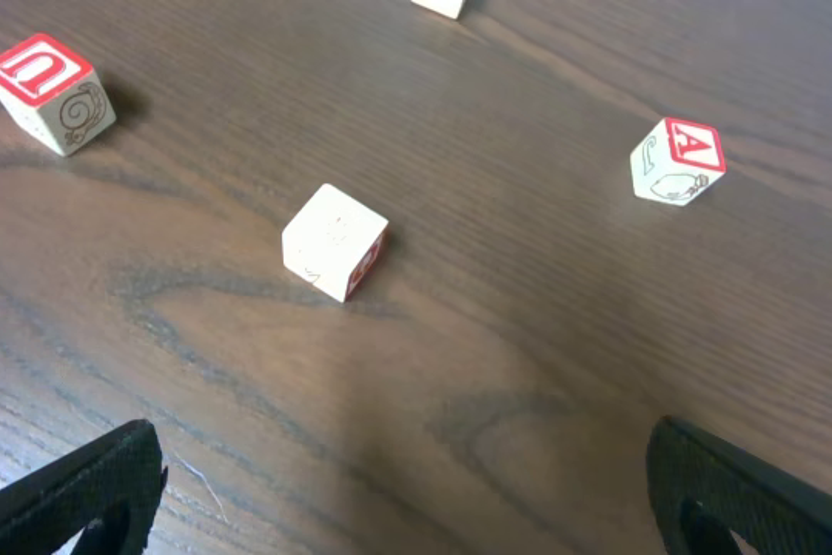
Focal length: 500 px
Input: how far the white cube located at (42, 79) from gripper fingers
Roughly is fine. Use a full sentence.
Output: The distance separating the white cube located at (42, 79) from the fingertips is 20 cm.
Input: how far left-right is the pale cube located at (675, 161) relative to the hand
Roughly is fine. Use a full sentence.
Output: Laterally, the pale cube located at (675, 161) lies away from the gripper tips by 13 cm to the right.
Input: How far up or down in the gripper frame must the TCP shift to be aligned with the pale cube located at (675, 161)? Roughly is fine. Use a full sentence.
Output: In the eye-in-hand camera, the up/down gap between the gripper's aim and the pale cube located at (675, 161) is 2 cm up.
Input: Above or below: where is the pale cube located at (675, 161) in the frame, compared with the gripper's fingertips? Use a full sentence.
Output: In the frame, the pale cube located at (675, 161) is above the gripper's fingertips.
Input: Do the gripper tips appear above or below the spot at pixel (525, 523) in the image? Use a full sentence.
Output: In the image, the gripper tips are above the spot at pixel (525, 523).
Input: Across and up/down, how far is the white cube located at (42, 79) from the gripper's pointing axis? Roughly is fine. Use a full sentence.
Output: The alignment correction needed for the white cube located at (42, 79) in the gripper's frame is 14 cm to the left and 6 cm up.
